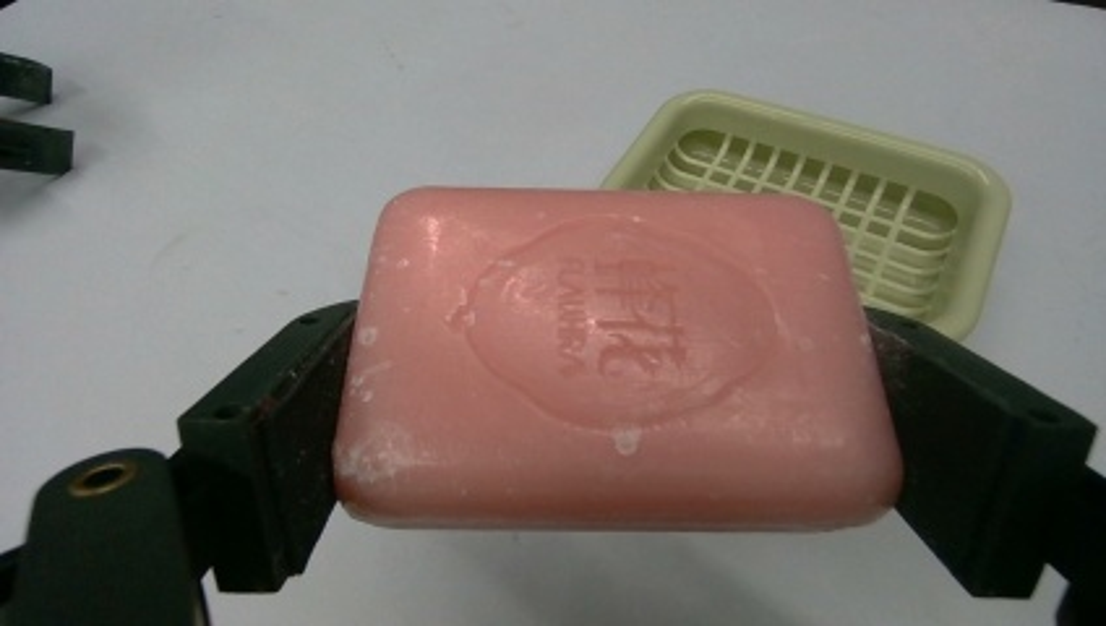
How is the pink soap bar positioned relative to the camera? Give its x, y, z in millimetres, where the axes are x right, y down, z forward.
(8, 8, 74)
